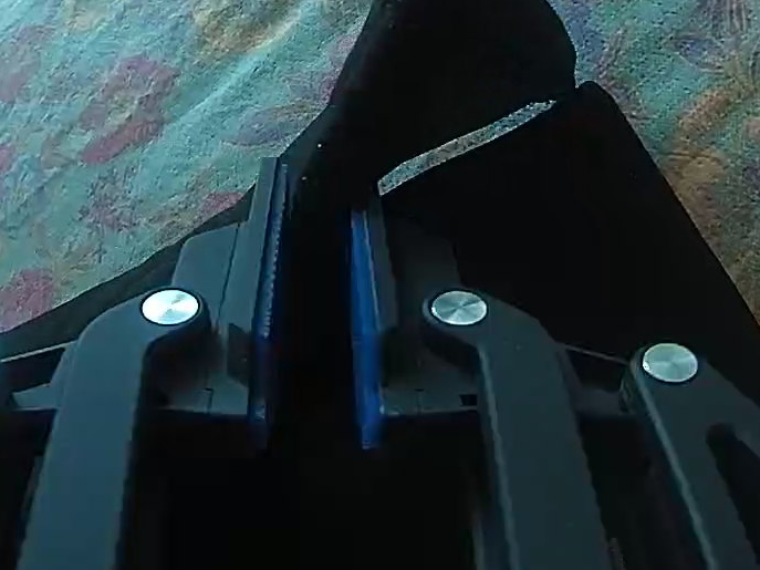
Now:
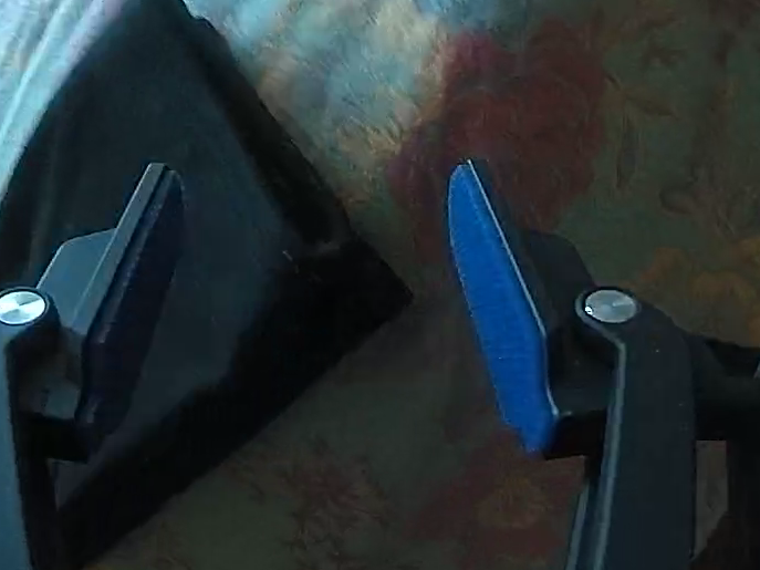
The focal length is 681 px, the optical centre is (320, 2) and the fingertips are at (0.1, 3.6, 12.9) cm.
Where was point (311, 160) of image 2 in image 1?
[731, 274]
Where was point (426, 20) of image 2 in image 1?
out of view
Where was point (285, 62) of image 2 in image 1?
[705, 164]
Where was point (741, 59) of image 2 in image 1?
out of view
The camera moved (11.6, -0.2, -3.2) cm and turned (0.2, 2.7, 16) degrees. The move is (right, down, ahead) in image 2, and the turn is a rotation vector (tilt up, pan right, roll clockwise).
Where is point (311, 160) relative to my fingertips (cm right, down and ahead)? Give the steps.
In image 1: (731, 274)
Lens distortion: too large to triangulate
Estimated depth ≈ 18.4 cm
Right of the camera = (x − centre x) × depth ÷ focal length = (311 − 320) × 18.4 ÷ 681 = -0.2 cm
Down from the camera = (y − centre y) × depth ÷ focal length = (160 − 2) × 18.4 ÷ 681 = 4.3 cm
From the fingertips = (right, down, depth) − fingertips = (-0.2, 4.3, 18.4) − (0.1, 3.6, 12.9) = (-0.3, 0.7, 5.5) cm
Between the fingers? no
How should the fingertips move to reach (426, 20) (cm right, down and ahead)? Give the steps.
In image 1: out of view, so can't triangulate
Estimated depth ≈ 17.8 cm
Right of the camera = (x − centre x) × depth ÷ focal length = (426 − 320) × 17.8 ÷ 681 = 2.8 cm
Down from the camera = (y − centre y) × depth ÷ focal length = (20 − 2) × 17.8 ÷ 681 = 0.5 cm
From the fingertips = (right, down, depth) − fingertips = (2.8, 0.5, 17.8) − (0.1, 3.6, 12.9) = (2.7, -3.1, 4.9) cm
Between the fingers? no
